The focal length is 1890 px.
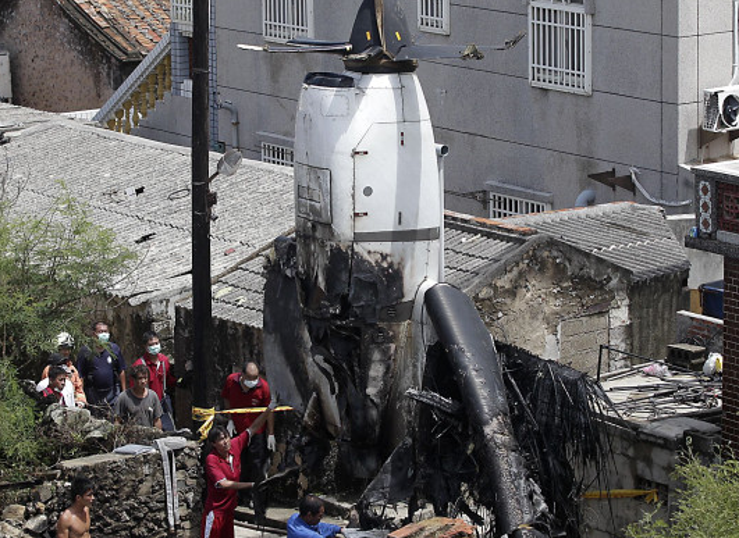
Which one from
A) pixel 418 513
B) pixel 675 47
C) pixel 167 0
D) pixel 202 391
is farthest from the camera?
pixel 167 0

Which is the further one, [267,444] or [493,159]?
[493,159]

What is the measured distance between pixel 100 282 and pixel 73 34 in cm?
2041

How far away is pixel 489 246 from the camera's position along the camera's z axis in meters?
20.5

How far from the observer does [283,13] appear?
31.6 metres

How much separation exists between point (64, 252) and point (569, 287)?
211 inches

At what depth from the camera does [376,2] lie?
17245 mm

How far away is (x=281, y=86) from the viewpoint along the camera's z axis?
105 feet

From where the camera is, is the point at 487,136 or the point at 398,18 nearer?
the point at 398,18

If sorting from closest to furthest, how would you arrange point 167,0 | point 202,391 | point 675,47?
point 202,391
point 675,47
point 167,0

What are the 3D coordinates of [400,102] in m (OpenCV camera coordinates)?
(0.27, -1.49, 16.88)

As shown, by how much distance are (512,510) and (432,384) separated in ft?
5.39

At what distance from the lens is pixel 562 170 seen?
26377 millimetres

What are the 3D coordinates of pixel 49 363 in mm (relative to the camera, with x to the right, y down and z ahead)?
(-3198, 946, 18871)

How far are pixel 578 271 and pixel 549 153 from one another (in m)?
6.52

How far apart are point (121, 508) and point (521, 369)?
3.80 meters

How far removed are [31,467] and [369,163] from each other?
166 inches

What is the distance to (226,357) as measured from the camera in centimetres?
2125

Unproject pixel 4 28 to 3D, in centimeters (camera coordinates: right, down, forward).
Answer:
(-804, -531, 4153)

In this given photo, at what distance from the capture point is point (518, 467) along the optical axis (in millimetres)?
15446

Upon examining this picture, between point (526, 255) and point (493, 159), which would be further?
point (493, 159)

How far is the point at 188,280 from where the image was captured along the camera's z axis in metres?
22.4

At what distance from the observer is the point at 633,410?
740 inches
